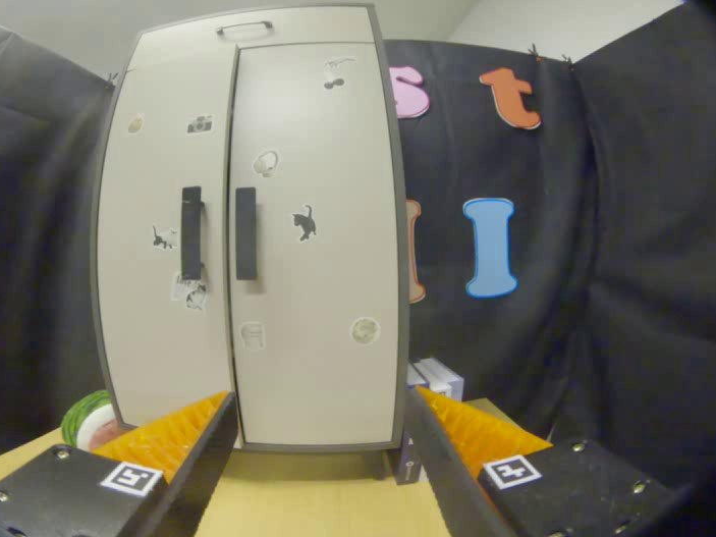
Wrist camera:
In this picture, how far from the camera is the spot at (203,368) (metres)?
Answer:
About 0.449 metres.
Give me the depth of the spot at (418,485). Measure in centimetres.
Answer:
About 47.8 centimetres.
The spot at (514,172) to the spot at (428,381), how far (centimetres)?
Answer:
About 73.6 centimetres.
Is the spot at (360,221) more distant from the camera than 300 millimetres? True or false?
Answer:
True.
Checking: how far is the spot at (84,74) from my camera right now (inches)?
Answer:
About 29.2 inches.
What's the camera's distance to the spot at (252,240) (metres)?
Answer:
About 0.428 metres.
